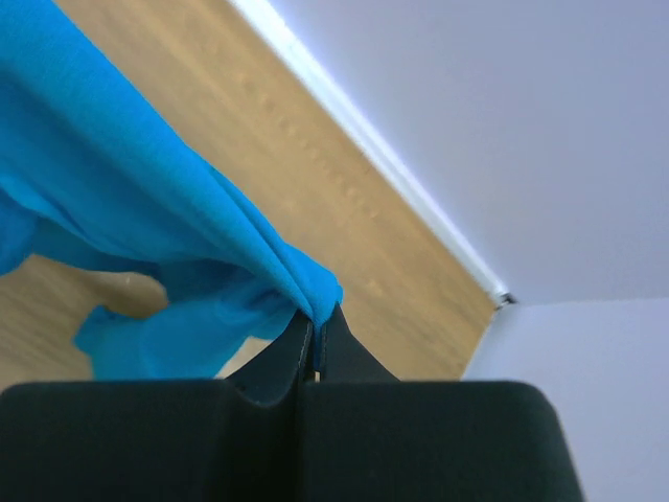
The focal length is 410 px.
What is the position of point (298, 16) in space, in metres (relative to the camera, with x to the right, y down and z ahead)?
(-0.049, -0.303, 0.523)

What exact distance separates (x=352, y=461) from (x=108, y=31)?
51.8cm

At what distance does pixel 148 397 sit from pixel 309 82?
556mm

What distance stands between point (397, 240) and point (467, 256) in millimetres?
136

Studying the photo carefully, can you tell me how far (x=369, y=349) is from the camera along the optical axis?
531 millimetres

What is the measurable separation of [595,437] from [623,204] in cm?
26.8

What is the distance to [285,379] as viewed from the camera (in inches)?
3.13

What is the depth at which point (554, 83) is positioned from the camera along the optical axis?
420mm

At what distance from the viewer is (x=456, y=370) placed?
60.0 cm

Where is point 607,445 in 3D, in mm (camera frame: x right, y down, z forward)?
(300, 211, 451)

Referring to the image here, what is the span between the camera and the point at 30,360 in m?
0.355

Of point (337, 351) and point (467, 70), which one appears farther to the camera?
point (467, 70)

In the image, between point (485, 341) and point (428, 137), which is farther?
point (485, 341)

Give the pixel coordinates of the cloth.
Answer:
(158,209)

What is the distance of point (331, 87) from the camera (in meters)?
0.553

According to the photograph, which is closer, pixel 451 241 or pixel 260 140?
pixel 260 140

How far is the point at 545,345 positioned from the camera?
59.5cm

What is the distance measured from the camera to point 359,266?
1.768 feet
